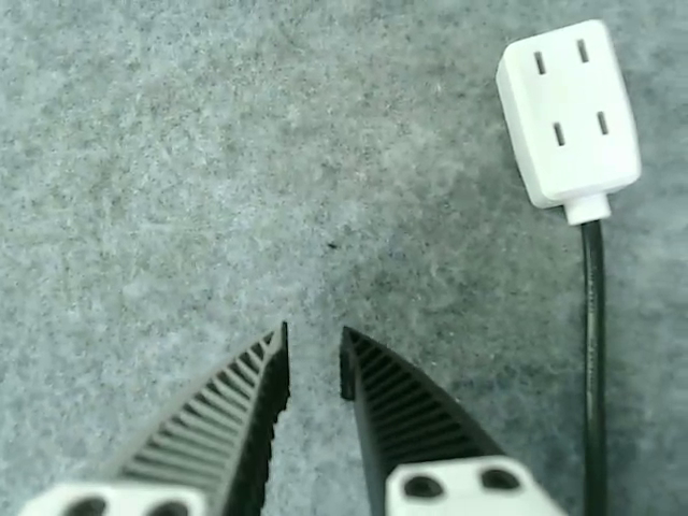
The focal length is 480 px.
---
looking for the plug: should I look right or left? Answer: Right.
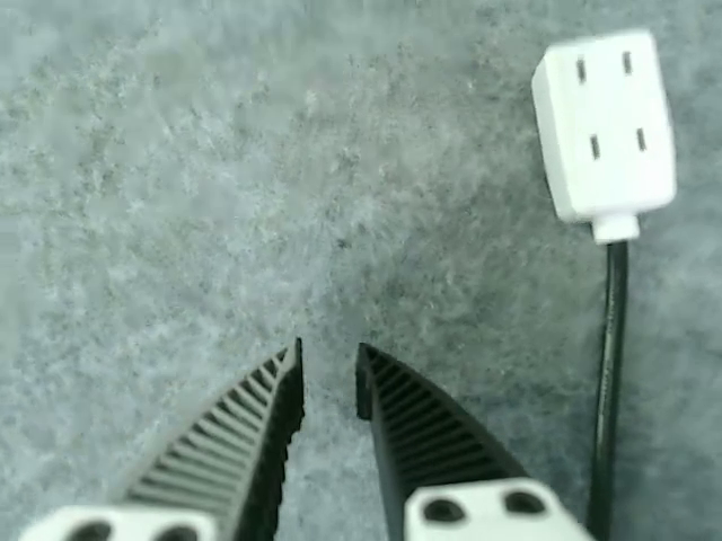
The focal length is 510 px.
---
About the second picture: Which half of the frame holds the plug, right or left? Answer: Right.
